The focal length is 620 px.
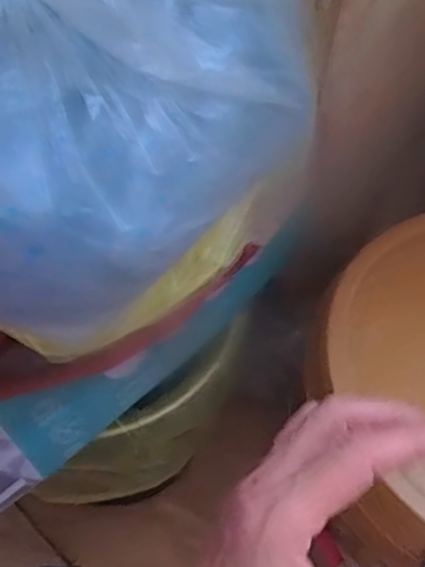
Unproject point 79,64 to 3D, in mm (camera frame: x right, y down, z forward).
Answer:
(-53, -87, 255)

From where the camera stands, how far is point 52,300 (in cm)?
26.9

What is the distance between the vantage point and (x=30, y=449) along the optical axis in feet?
1.310

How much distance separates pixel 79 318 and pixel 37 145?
0.272ft

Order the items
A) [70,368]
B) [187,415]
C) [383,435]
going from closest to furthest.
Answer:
[383,435] → [70,368] → [187,415]

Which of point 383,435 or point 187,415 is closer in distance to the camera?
point 383,435

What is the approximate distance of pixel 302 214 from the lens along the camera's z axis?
48.9cm

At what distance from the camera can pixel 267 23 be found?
280 millimetres

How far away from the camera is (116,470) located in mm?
471

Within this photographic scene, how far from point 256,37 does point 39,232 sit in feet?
0.408

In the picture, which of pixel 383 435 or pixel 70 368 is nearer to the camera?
pixel 383 435

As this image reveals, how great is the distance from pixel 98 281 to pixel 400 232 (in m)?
0.275

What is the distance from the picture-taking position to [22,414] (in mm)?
384

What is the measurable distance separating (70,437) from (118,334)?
138mm

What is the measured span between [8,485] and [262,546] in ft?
0.806

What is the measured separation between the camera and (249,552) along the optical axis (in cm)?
21.0

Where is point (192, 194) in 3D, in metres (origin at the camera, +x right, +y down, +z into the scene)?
(-0.008, -0.037, 0.265)

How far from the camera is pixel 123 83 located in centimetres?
25.4

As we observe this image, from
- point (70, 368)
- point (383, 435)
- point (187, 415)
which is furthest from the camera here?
point (187, 415)

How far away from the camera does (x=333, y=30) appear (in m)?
0.423

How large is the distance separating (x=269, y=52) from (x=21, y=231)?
0.130 meters

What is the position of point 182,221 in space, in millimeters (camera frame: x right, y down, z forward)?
(-13, -26, 269)
